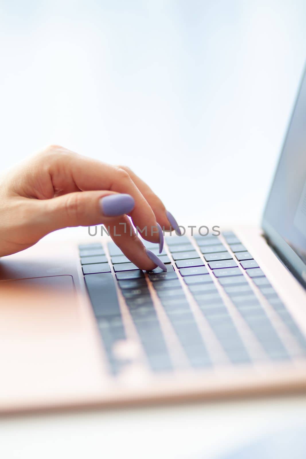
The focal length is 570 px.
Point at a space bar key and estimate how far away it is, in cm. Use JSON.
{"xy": [103, 294], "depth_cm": 42.9}
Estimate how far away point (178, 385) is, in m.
0.342
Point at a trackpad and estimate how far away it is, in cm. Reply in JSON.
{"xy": [46, 283], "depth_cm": 45.0}
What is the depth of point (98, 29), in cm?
59.8
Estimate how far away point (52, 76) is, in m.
0.620
